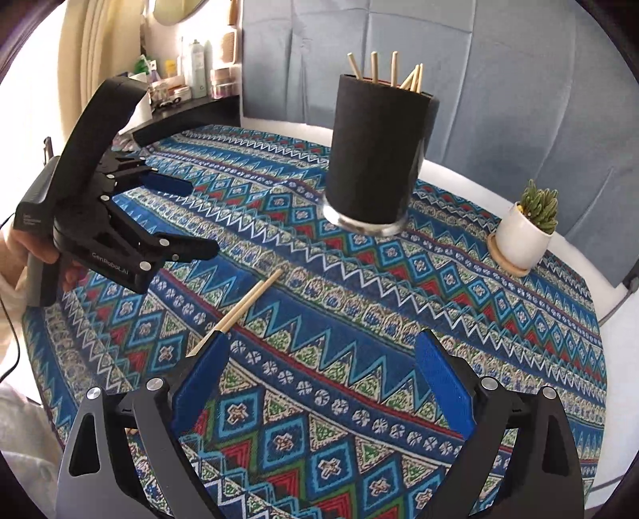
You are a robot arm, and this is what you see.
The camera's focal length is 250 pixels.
camera-nearest of pixel (179, 293) and the table @ (466, 273) - Pixel (179, 293)
distance from pixel (284, 73) to the table @ (466, 273) - 60 centimetres
estimated depth of pixel (265, 281) - 22 centimetres
farther item, pixel (284, 93) vs pixel (197, 322) - Pixel (284, 93)
viewer distance to pixel (284, 73) - 48 centimetres
depth of pixel (248, 80) - 53 centimetres
